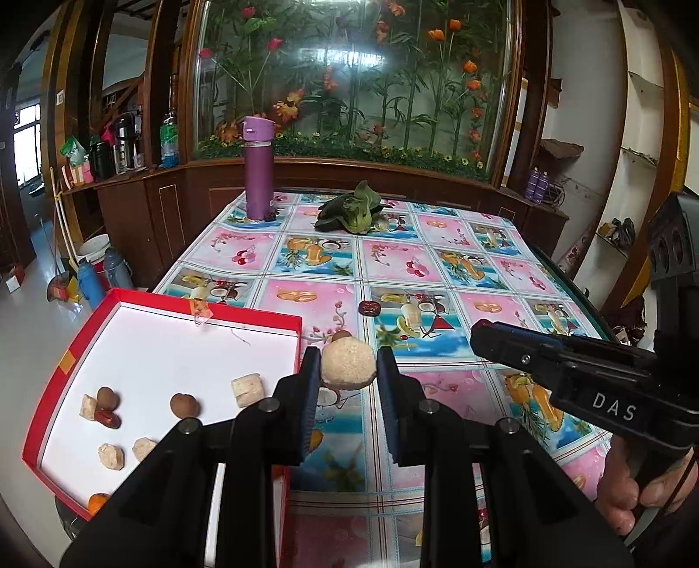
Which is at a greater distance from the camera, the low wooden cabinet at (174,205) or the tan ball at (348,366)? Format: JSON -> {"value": "low wooden cabinet"}
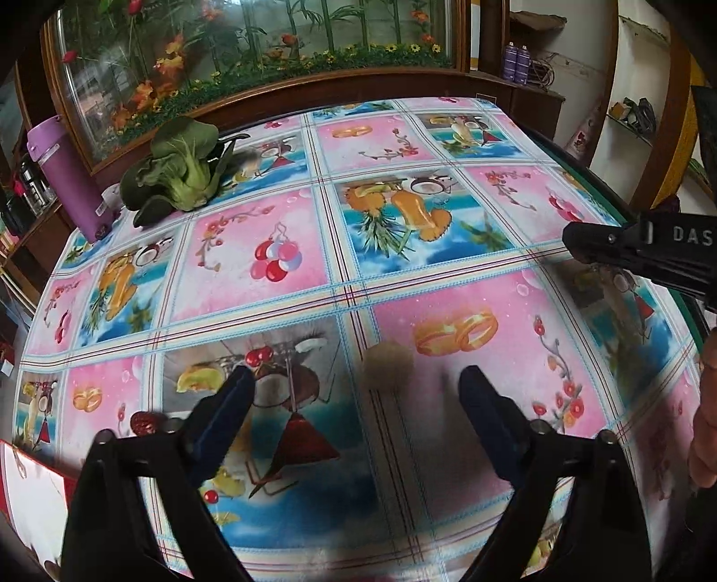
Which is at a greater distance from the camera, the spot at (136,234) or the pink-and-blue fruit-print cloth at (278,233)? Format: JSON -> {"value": "spot at (136,234)"}
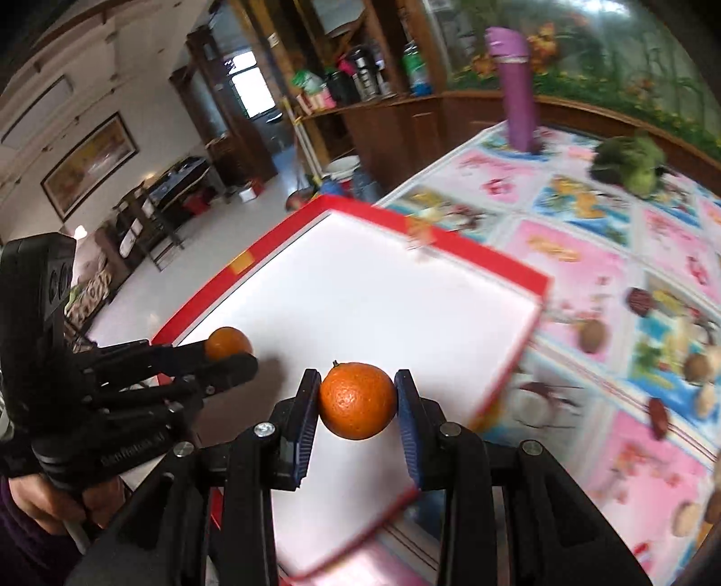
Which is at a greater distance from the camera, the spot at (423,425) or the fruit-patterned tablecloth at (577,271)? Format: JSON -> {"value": "fruit-patterned tablecloth at (577,271)"}
